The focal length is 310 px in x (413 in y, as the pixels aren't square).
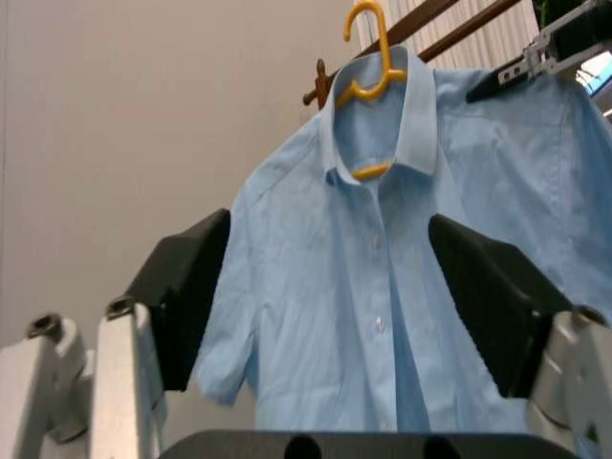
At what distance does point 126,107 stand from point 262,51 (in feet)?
1.39

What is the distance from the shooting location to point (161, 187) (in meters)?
0.64

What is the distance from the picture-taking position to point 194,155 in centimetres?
69.9

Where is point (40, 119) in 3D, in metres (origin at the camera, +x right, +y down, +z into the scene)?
(-0.435, -0.141, 0.511)

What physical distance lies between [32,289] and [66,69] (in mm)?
294

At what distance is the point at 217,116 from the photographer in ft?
2.48

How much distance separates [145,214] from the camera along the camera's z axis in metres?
0.60

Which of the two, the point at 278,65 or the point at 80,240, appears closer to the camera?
the point at 80,240

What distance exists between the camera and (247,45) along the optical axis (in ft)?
2.82

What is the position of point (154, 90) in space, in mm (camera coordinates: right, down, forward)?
(-315, -226, 656)

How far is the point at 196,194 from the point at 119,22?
29.9 centimetres

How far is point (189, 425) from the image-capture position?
61.6cm

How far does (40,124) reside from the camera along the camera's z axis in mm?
510

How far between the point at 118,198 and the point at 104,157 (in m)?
0.06

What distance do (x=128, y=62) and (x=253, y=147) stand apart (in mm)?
312

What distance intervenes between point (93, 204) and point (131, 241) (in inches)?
3.09

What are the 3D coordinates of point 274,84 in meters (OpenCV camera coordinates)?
(-0.081, -0.326, 0.910)

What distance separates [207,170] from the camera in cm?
71.6

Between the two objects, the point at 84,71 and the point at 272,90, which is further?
the point at 272,90

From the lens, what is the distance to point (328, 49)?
1.13 meters
